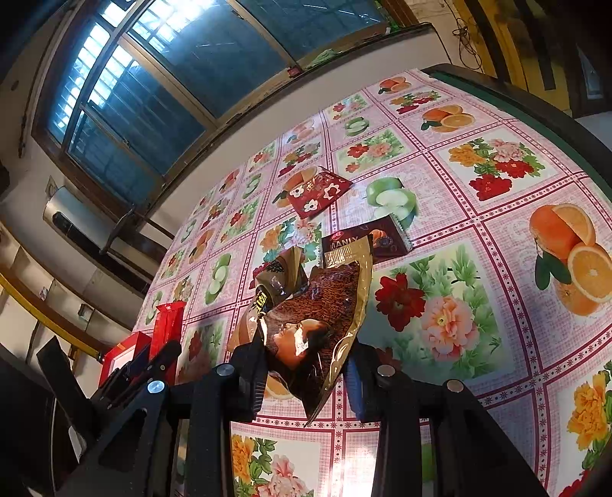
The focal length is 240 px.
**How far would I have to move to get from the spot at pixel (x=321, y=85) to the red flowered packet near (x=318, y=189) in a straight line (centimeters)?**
105.1 centimetres

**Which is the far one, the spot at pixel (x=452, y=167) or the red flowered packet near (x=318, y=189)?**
The red flowered packet near (x=318, y=189)

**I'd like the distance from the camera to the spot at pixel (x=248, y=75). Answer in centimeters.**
98.8 centimetres

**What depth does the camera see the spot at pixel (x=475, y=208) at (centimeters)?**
14.5 centimetres

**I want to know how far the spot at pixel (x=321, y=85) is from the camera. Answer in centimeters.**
93.1 centimetres

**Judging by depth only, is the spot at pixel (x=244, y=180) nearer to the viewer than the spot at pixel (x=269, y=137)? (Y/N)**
Y

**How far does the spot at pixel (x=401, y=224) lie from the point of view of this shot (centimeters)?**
18.6 centimetres

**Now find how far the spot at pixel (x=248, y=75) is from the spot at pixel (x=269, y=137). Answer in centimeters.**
42.0 centimetres

